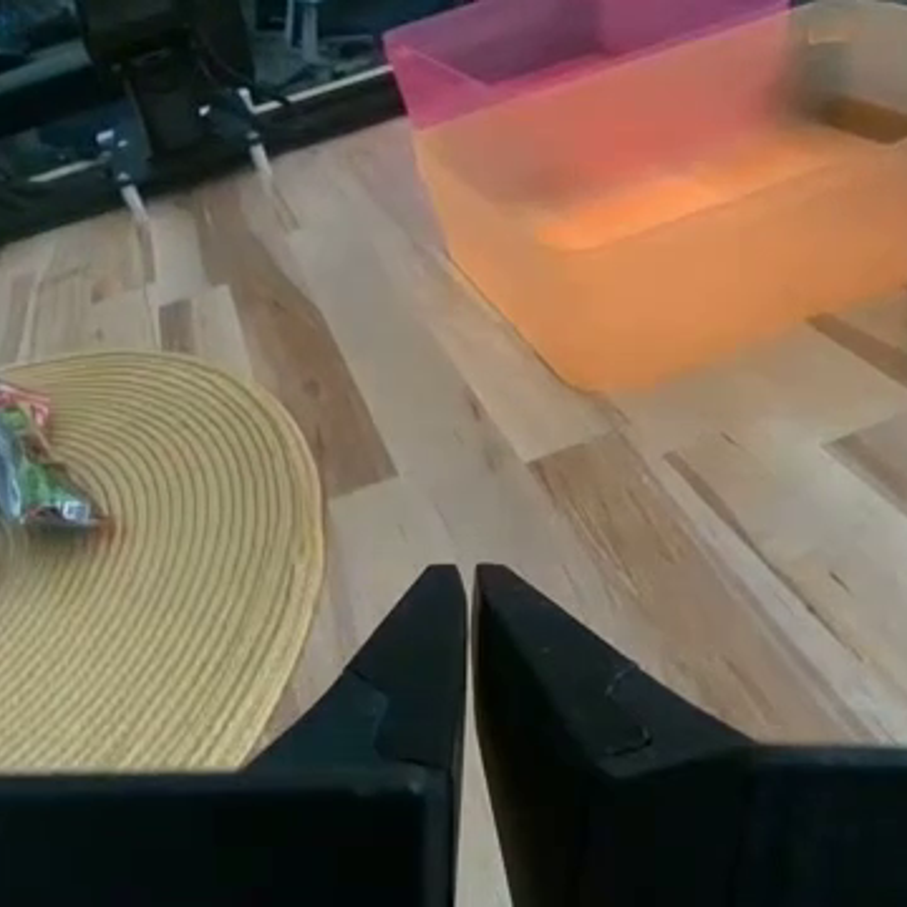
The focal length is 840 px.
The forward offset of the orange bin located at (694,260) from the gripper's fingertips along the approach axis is 0.208 m.
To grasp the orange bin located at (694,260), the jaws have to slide right.
